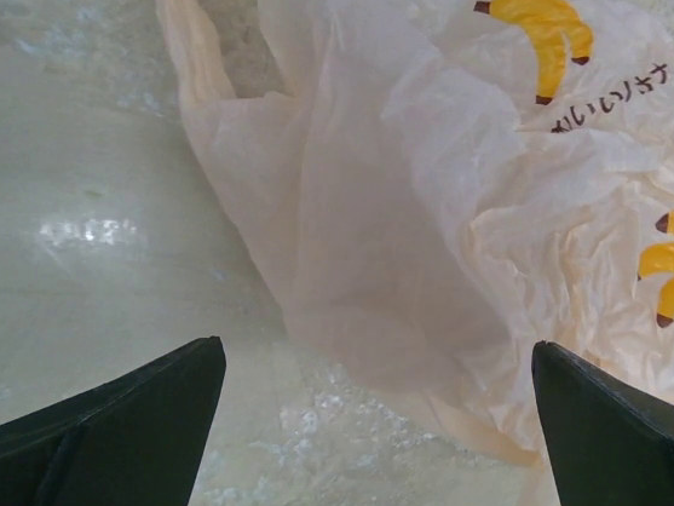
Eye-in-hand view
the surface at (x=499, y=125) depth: 16.9 centimeters.
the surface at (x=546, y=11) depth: 18.3 centimeters.
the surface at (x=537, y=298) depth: 17.6 centimeters.
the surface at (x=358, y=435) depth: 27.6 centimeters.
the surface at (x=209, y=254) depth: 24.4 centimeters.
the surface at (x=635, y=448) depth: 7.8 centimeters.
